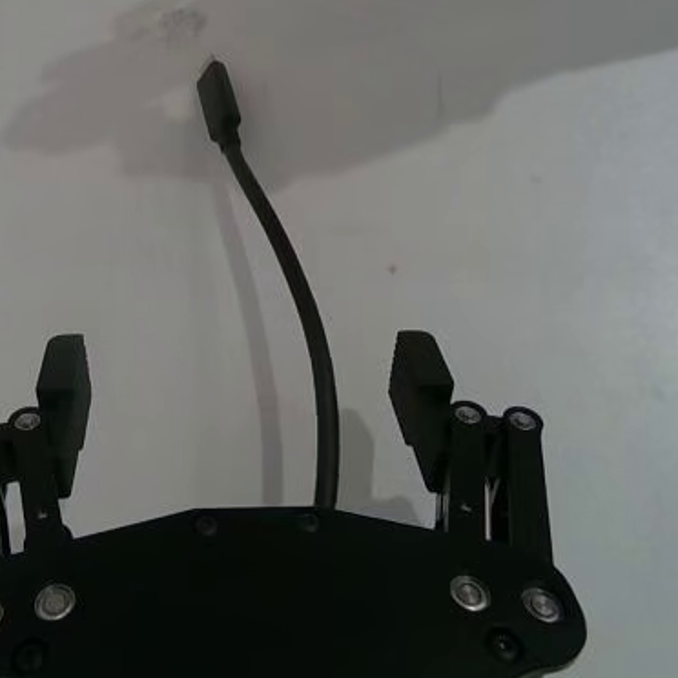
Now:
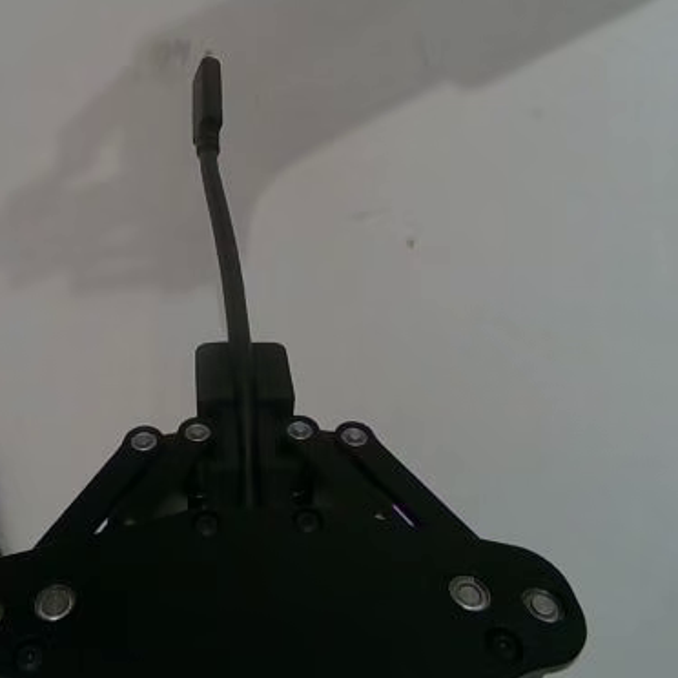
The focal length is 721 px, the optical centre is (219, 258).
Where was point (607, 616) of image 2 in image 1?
hidden
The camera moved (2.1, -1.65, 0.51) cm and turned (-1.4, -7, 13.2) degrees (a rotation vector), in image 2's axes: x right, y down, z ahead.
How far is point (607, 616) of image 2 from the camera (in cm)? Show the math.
Match in image 1: hidden, so can't triangulate
Depth by eye ~ 20.9 cm
